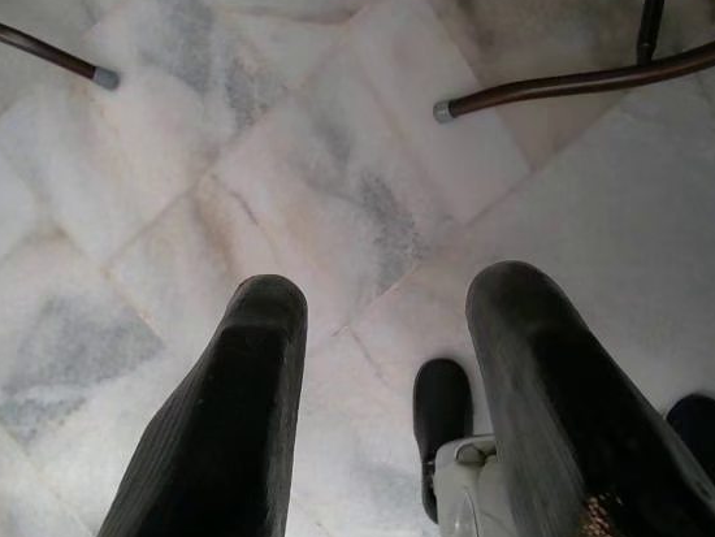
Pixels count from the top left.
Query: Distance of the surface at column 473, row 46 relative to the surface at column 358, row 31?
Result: 14.8 centimetres
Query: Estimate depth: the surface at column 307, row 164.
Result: 68.2 centimetres
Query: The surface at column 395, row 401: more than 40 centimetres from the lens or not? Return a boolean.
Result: true
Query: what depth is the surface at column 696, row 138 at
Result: 63.7 centimetres
